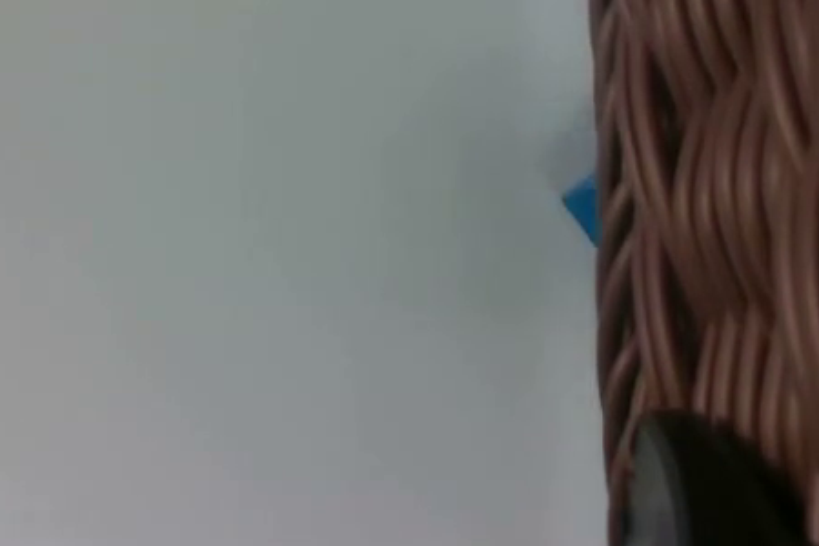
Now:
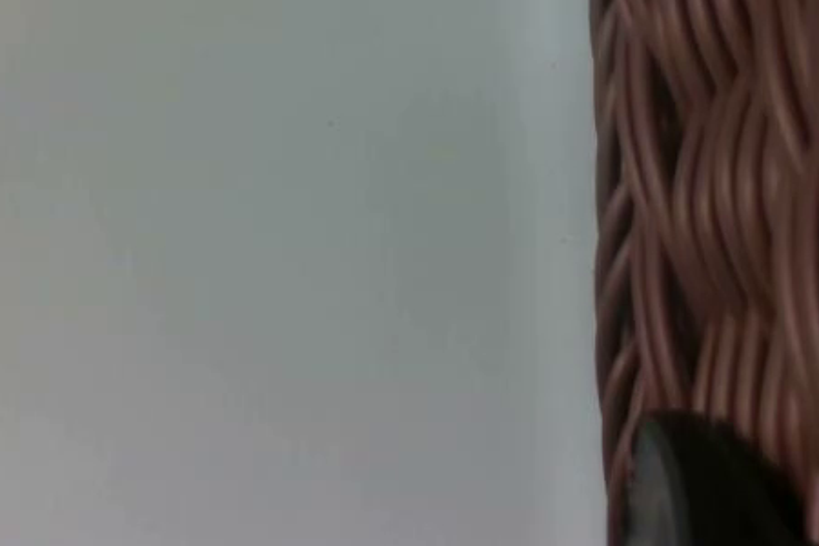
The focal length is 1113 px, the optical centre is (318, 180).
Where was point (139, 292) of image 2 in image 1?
[145, 307]
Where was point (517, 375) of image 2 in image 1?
[529, 414]
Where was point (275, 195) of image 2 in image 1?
[292, 214]
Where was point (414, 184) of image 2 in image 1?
[434, 210]
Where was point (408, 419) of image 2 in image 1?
[414, 454]
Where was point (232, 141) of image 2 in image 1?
[250, 154]
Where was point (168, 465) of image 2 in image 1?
[165, 489]
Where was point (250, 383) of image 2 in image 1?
[254, 408]
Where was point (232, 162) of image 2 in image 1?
[249, 177]
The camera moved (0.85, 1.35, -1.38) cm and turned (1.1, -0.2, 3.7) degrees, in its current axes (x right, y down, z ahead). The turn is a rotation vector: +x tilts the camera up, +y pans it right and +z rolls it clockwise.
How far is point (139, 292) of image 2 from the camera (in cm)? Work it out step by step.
Same point in image 1: (145, 307)
Lens distortion: small
Without the rotation = (145, 307) rotated by (-1.1, 0.2, -3.7) degrees = (158, 339)
Disparity in y = 339 - 292 = 47 px
Pixels from centre = 339 - 180 = 159 px
Depth = (focal length * move down - pixels from centre * move ahead) / disparity = (1113 * 1.35 - 159 * (-1.38)) / 47 = (1502.55 - (-219.42)) / 47 = 1721.97 / 47 = 36.6 cm
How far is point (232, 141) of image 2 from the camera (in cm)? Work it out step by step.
Same point in image 1: (250, 154)
Lens distortion: small
Without the rotation = (250, 154) rotated by (-1.1, 0.2, -3.7) degrees = (253, 180)
Disparity in y = 180 - 141 = 39 px
Pixels from centre = 180 - 180 = 0 px
Depth = (focal length * move down - pixels from centre * move ahead) / disparity = (1113 * 1.35 - 0 * (-1.38)) / 39 = (1502.55 - 0) / 39 = 1502.55 / 39 = 38.5 cm
